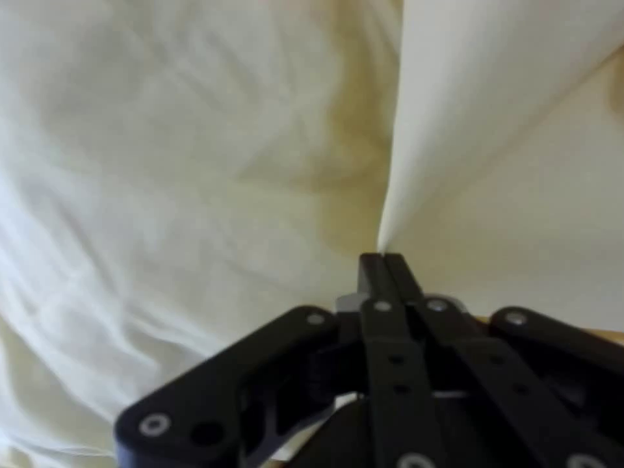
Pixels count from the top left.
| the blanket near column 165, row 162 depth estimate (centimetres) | 26.5 |
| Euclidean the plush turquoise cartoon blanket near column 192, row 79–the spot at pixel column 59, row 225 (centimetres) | not in this picture |
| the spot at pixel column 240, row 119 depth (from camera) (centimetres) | 25.0 |
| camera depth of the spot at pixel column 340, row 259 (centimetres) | 25.6 |
